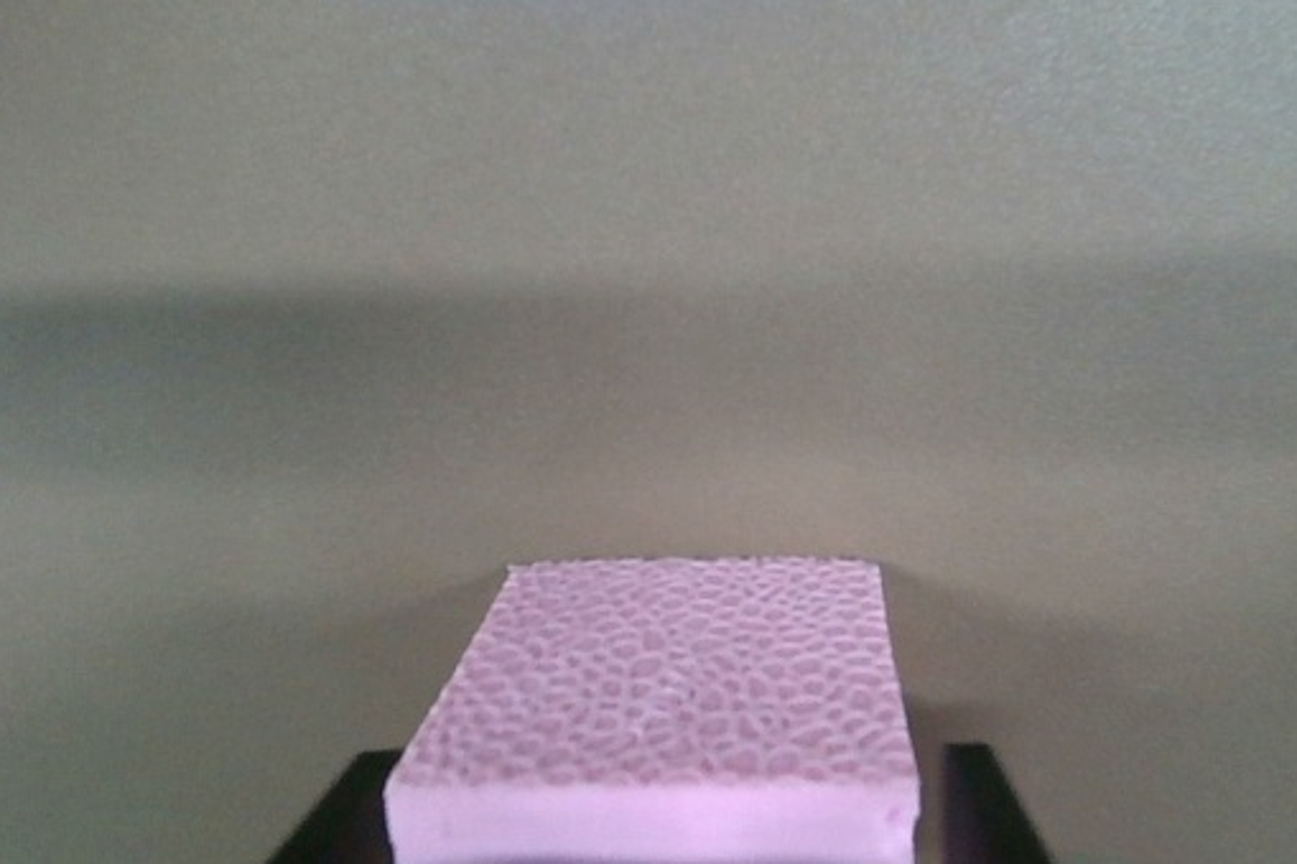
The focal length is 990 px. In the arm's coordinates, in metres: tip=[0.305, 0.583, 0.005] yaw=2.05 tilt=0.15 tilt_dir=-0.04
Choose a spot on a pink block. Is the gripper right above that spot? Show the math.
Pink block: pixel (651, 722)
Going straight down, the gripper lands at: (686, 734)
Gap right in the image ≈ 0.003 m
Gap up in the image ≈ 0.032 m
Image right, in the arm's axes = (cos(yaw), sin(yaw)) = (cos(2.05), sin(2.05)) = (-0.461, 0.887)
Image up, in the arm's axes = (-sin(yaw), cos(yaw)) = (-0.887, -0.461)
Move = gap right · image right + gap up · image up = 0.003 · (-0.461, 0.887) + 0.032 · (-0.887, -0.461) = (-0.030, -0.012) m
New position = tip + move = (0.305, 0.583) + (-0.030, -0.012) = (0.275, 0.571) m
Length of the move = √((-0.030)² + (-0.012)²) = 0.032 m
Lined up (within 0.02 m)? 0.032 ≥ 0.02, so no
